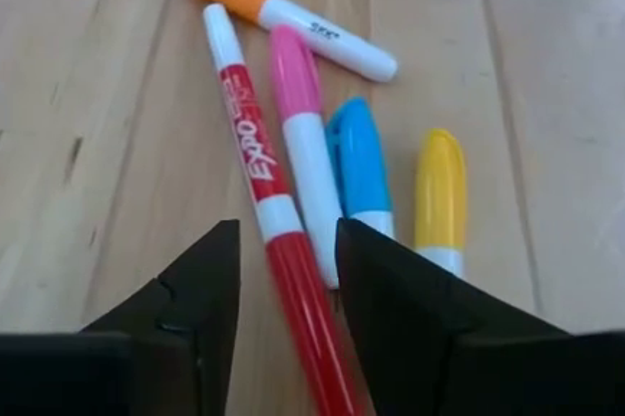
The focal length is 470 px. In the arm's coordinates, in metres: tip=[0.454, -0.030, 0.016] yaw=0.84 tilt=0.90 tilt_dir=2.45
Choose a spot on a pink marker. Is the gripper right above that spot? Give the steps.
Pink marker: pixel (300, 127)
Spot straight below the gripper: (290, 262)
Offset right in the picture ~ 0.004 m
Offset up in the picture ~ 0.041 m
Picture right, in the arm's axes = (cos(yaw), sin(yaw)) = (cos(0.84), sin(0.84)) = (0.667, 0.745)
Picture up, in the arm's axes = (-sin(yaw), cos(yaw)) = (-0.745, 0.667)
Move = offset right * picture right + offset up * picture up = 0.004 * (0.667, 0.745) + 0.041 * (-0.745, 0.667) = (-0.028, 0.030) m
Goal = tip + move = (0.454, -0.030) + (-0.028, 0.030) = (0.426, 0.000) m
Distance to move = sqrt((-0.028)**2 + 0.030**2) = 0.041 m
Lined up (within 0.02 m)? 0.041 >= 0.02, so no
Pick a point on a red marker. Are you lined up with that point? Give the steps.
Red marker: pixel (249, 114)
Spot straight below the gripper: (290, 262)
Offset right in the picture ~ -0.010 m
Offset up in the picture ~ 0.046 m
Picture right, in the arm's axes = (cos(yaw), sin(yaw)) = (cos(0.84), sin(0.84)) = (0.667, 0.745)
Picture up, in the arm's axes = (-sin(yaw), cos(yaw)) = (-0.745, 0.667)
Move = offset right * picture right + offset up * picture up = -0.010 * (0.667, 0.745) + 0.046 * (-0.745, 0.667) = (-0.041, 0.023) m
Goal = tip + move = (0.454, -0.030) + (-0.041, 0.023) = (0.413, -0.007) m
Distance to move = sqrt((-0.041)**2 + 0.023**2) = 0.047 m
Lined up (within 0.02 m)? 0.047 >= 0.02, so no
